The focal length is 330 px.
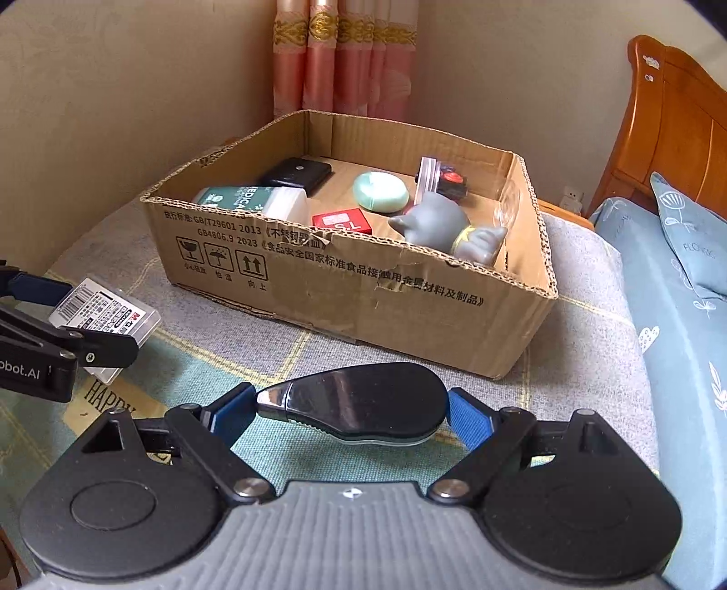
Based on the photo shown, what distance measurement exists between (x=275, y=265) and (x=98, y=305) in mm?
125

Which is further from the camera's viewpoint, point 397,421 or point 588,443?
point 397,421

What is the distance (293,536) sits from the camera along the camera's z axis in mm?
44

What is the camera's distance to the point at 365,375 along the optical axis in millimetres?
139

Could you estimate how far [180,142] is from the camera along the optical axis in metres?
0.405

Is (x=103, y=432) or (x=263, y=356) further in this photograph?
(x=263, y=356)

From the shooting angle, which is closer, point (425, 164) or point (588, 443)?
point (588, 443)

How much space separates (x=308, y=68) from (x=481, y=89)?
2.474 feet

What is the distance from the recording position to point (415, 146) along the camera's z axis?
34.1cm

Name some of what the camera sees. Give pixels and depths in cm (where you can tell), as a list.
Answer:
- wooden headboard (672, 126)
- pink curtain (345, 58): 49.9 cm
- open cardboard box (345, 281): 17.7 cm
- red box (342, 220): 22.8 cm
- green round case (381, 191): 28.5 cm
- green-white box (254, 200): 21.7 cm

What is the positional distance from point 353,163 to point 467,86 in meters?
0.884

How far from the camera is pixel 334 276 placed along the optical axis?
0.177 metres

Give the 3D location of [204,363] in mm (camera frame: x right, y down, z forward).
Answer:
(-92, 33, 197)

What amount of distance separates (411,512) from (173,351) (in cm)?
19.8

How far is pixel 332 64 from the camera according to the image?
0.462 meters

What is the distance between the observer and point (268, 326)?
0.220 metres

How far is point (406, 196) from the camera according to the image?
0.290 metres

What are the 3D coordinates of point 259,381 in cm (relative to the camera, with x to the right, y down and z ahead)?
(-5.5, 4.1, 19.3)
